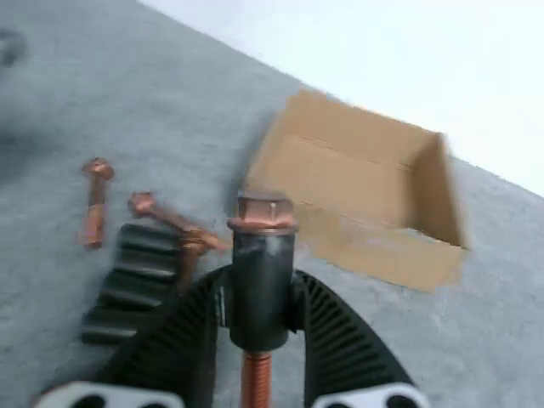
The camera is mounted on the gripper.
- estimated depth of pixel (223, 239): 276 millimeters
- pixel (59, 80) distance from pixel (492, 311): 437 millimeters
- true distance pixel (444, 110) to pixel (344, 163): 135 millimeters
- range to pixel (211, 20): 496 millimeters
- pixel (344, 163)/pixel (492, 311) farther from lens: pixel (344, 163)
- pixel (393, 347)–pixel (211, 20) distance: 443 millimeters
- pixel (393, 347) depth (from camera): 249 millimeters
- lens-to-pixel (59, 80) distance: 377 millimeters
